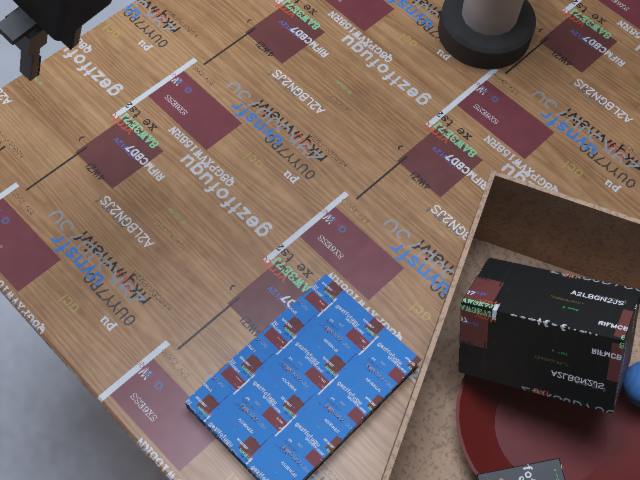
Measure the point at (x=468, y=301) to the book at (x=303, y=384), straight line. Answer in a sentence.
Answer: The book at (x=303, y=384) lies at a distance from the point at (x=468, y=301) of about 17.1 cm.
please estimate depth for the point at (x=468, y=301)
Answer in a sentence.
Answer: The estimated depth of the point at (x=468, y=301) from the camera is 75.3 cm.
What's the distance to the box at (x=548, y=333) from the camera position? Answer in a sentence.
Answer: The distance from the camera to the box at (x=548, y=333) is 72.8 cm.
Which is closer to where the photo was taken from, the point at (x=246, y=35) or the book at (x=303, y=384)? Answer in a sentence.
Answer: From the camera's viewpoint, the closer of the point at (x=246, y=35) and the book at (x=303, y=384) is the book at (x=303, y=384).
